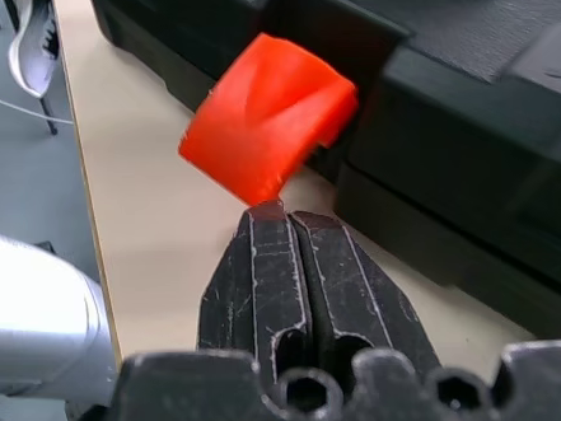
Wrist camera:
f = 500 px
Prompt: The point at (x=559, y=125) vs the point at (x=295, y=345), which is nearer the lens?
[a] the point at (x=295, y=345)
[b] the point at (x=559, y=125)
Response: a

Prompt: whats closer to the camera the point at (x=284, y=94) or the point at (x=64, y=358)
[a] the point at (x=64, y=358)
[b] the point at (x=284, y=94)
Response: b

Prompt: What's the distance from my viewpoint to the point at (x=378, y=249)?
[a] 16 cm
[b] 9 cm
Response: a

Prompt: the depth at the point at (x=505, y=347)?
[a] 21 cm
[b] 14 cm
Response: b

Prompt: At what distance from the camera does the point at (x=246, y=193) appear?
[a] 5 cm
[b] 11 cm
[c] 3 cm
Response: b

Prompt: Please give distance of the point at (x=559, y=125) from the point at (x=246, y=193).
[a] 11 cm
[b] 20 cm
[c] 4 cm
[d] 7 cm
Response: d

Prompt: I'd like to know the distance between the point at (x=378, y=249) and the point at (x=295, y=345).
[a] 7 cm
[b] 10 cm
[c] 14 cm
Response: b

